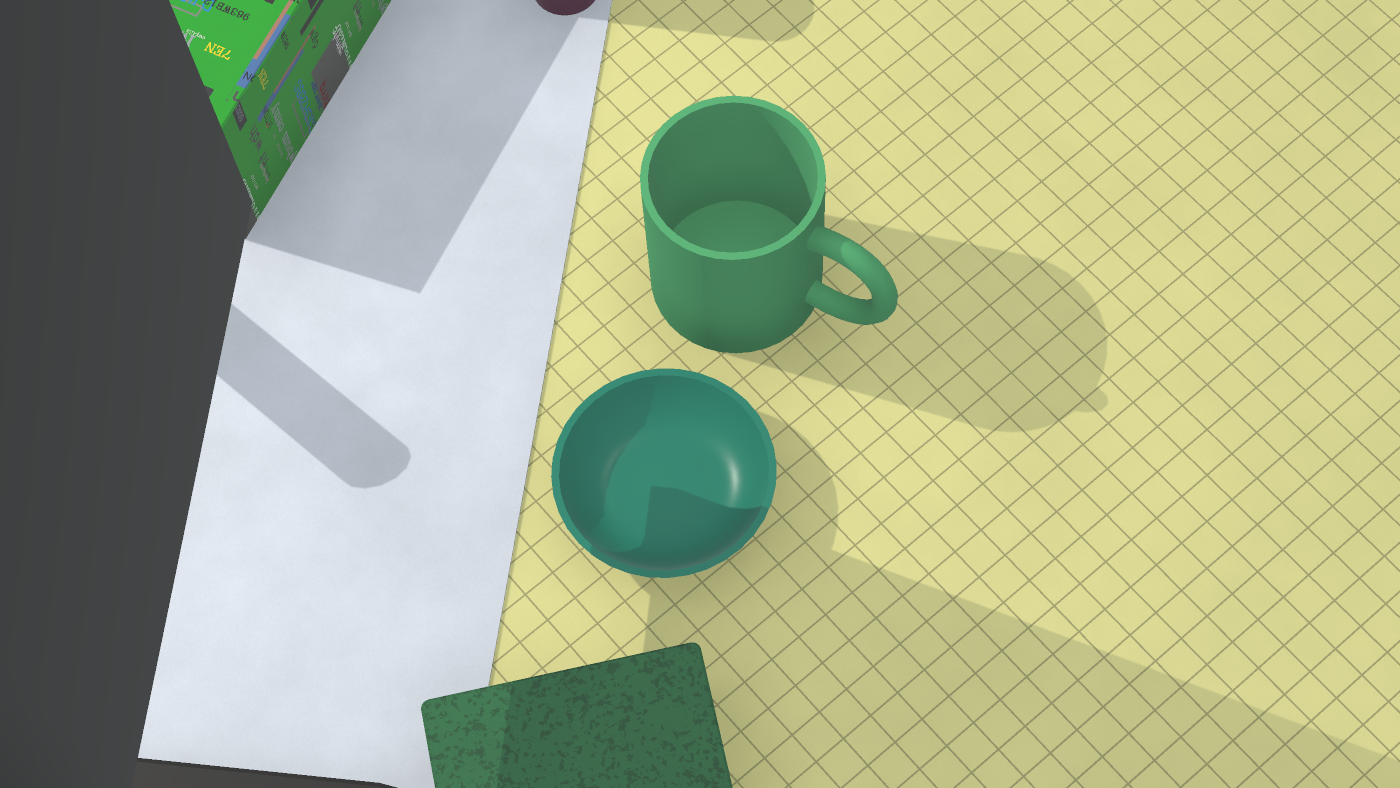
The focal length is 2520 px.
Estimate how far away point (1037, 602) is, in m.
0.961
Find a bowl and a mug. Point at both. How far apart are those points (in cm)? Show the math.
Bowl: pixel (664, 473), depth ~ 98.2 cm
Mug: pixel (744, 204), depth ~ 102.8 cm
Gap in the image plane ~ 11.3 cm
Depth gap = 102.8 - 98.2 = 4.6 cm
Distance = sqrt(gap in the image plane**2 + depth gap**2) = sqrt(11.3**2 + 4.6**2) = 12.2 cm
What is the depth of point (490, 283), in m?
1.021
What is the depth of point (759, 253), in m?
0.931
